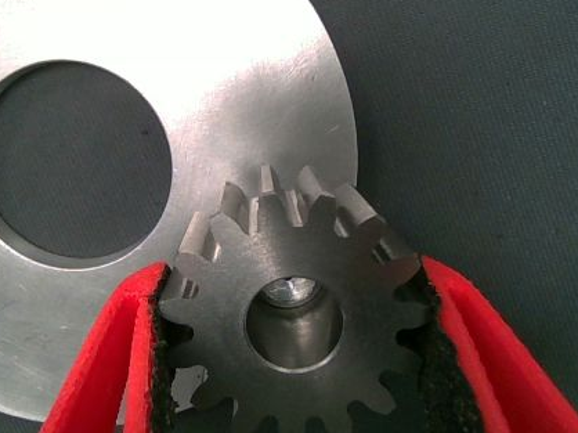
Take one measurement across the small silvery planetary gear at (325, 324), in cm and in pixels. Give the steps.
Physical size ≈ 4.0 cm
Edges: (176, 258), (417, 366)
Size in pixels = √((417 − 176)² + (366 − 258)²) = 264 px
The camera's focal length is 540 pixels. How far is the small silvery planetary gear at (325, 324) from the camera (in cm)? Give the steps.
Depth = focal length × physical size ÷ size in pixels = 540 × 4.0 ÷ 264 = 8.2 cm
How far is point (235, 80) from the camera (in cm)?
12.3
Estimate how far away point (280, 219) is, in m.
0.08
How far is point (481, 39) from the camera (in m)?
0.13
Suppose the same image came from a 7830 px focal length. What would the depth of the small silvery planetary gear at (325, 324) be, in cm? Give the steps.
Depth = focal length × physical size ÷ size in pixels = 7830 × 4.0 ÷ 264 = 118.6 cm
